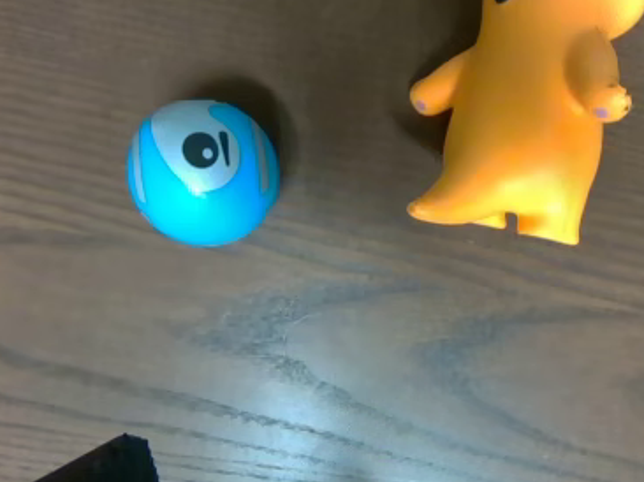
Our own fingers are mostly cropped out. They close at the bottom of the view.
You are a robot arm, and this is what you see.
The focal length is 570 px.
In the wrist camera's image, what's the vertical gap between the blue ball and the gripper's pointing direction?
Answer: Up 0.015 m
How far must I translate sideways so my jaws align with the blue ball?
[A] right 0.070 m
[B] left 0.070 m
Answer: [B]
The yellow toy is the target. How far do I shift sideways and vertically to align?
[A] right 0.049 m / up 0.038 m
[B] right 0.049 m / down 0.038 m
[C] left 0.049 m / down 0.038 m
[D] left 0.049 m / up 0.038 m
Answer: [A]
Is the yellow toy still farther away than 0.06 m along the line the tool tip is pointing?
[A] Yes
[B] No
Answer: [A]
